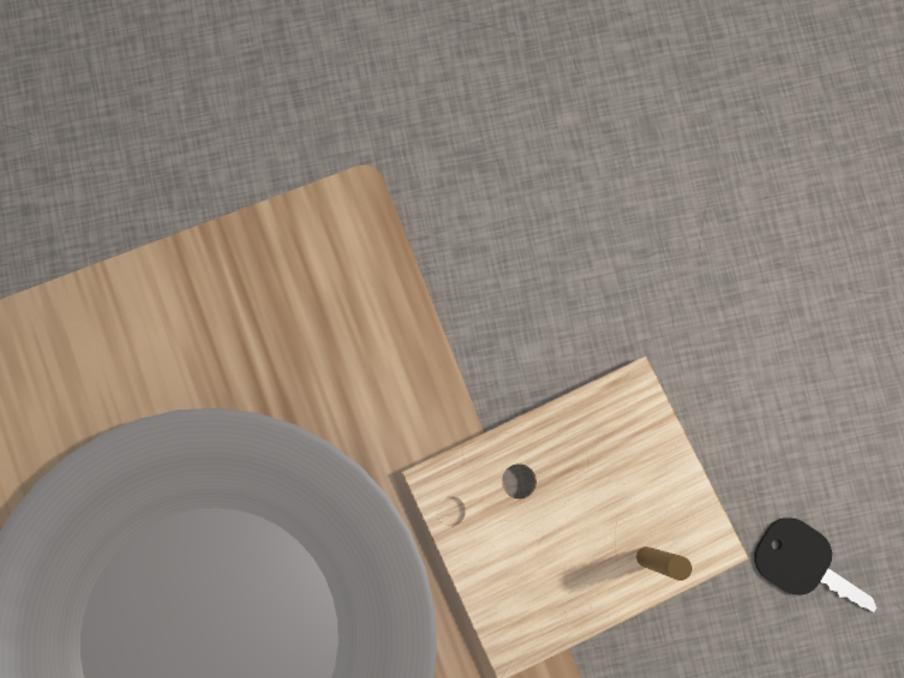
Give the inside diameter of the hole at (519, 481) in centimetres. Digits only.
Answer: 1.3
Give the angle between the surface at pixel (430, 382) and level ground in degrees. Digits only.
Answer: 0
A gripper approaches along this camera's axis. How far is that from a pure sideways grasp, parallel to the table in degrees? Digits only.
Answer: 81
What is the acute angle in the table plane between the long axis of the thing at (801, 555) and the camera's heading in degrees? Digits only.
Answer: 56
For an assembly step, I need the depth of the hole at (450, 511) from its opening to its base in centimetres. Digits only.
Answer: 0.4
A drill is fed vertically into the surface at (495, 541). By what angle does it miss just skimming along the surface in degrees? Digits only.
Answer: 90
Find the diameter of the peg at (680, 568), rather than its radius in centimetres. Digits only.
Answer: 0.8
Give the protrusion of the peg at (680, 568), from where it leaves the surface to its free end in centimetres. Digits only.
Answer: 5.5
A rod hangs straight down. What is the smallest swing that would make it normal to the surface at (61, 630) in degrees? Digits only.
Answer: 25
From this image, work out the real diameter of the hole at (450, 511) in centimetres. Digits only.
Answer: 1.1
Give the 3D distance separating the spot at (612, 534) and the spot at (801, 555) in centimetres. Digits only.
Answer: 7.5
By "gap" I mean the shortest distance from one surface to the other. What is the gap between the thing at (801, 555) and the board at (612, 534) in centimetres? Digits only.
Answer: 0.5
